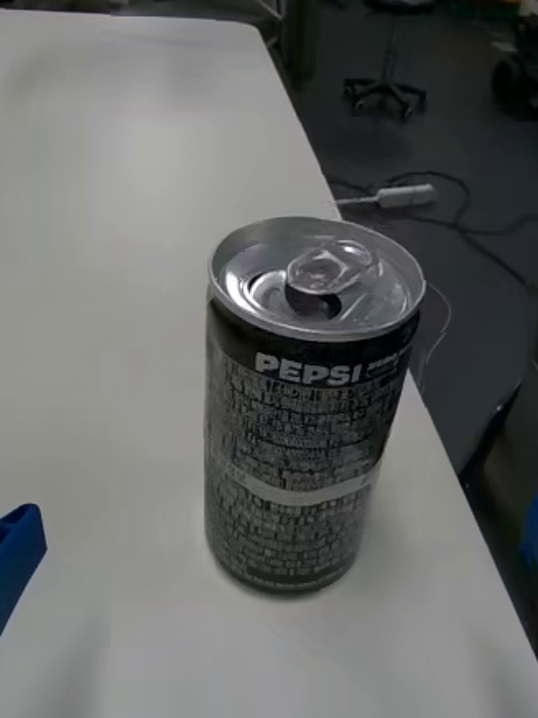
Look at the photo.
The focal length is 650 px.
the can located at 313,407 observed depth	6 inches
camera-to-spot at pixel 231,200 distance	16 inches
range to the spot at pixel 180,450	10 inches
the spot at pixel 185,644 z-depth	7 inches
